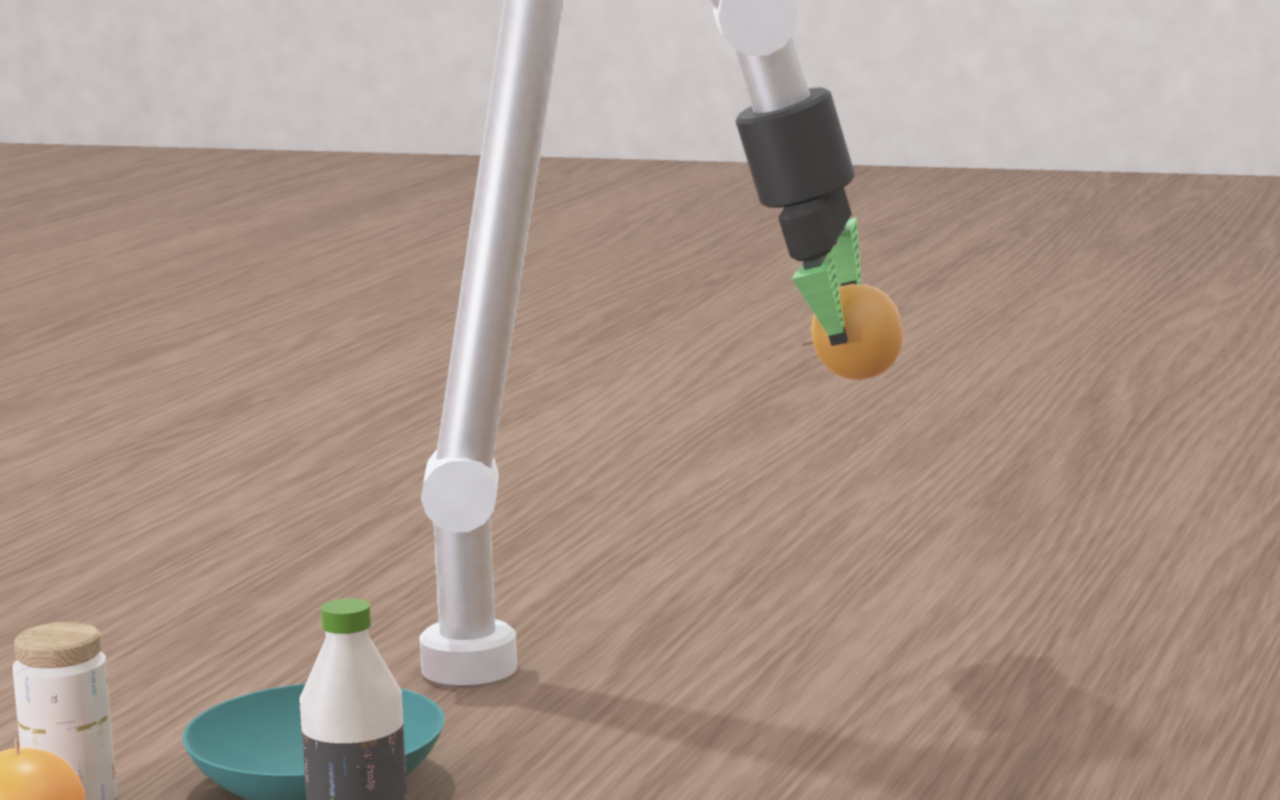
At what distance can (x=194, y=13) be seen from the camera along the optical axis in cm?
508.2

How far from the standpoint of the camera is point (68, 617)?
215.4 centimetres

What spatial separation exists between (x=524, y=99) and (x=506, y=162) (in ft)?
0.16

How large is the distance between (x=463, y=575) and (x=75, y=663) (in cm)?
35.0

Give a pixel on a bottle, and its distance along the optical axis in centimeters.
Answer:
[352, 714], 152.5 centimeters

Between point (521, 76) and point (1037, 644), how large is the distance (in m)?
0.61

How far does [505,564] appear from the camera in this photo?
2.27 metres

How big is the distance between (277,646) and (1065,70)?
271.8 cm

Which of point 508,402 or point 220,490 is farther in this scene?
point 508,402

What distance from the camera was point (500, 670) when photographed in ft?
6.42

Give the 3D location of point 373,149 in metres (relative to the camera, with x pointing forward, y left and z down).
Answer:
(4.999, 0.530, -0.498)

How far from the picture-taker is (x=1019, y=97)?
4486 mm

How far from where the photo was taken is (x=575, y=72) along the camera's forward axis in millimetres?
4798

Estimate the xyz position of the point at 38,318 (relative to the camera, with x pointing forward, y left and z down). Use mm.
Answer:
(3445, 824, -112)

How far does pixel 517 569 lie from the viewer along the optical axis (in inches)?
88.57

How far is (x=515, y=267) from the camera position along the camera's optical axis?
1896mm

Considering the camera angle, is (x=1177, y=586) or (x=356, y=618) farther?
(x=1177, y=586)

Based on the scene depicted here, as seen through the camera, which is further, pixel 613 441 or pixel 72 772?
pixel 613 441
